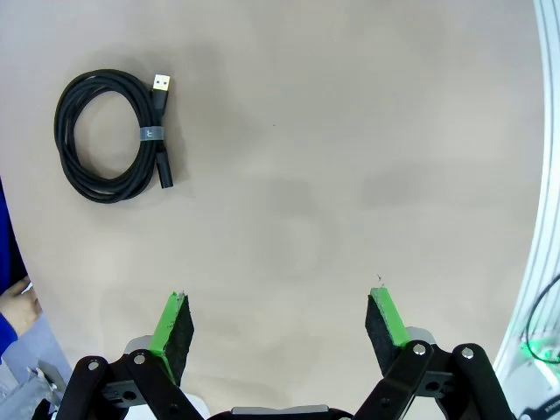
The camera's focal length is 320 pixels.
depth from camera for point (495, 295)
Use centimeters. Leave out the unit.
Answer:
25.7
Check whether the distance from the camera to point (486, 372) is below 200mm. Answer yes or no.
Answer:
yes
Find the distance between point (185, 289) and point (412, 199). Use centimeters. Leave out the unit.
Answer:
22.4
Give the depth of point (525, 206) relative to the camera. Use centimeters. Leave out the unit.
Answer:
22.5
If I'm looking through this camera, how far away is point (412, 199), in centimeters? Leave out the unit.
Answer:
24.0
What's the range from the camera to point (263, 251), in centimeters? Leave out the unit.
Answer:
27.3
